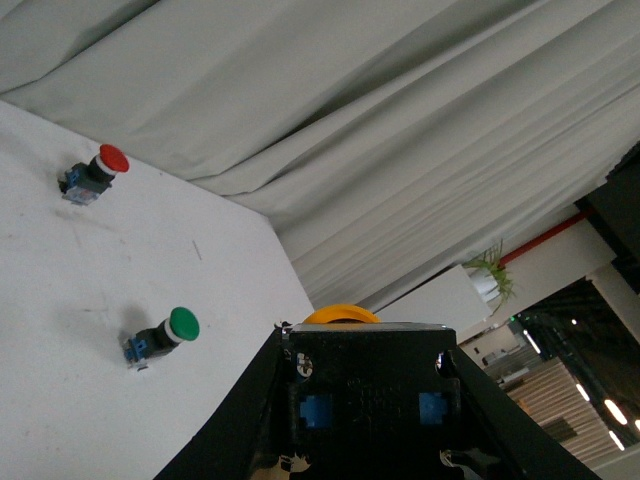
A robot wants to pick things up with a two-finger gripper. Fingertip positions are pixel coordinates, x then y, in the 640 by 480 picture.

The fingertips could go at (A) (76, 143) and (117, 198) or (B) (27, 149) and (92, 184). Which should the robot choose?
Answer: A

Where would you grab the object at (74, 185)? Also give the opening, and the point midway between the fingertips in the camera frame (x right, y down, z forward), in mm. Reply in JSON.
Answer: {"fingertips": [[70, 155], [123, 187]], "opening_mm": 70, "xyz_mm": [-260, -87, 464]}

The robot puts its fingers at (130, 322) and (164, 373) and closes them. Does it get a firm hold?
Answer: No

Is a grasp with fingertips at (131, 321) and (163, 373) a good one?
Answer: No

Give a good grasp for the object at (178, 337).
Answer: [[150, 312], [181, 360]]

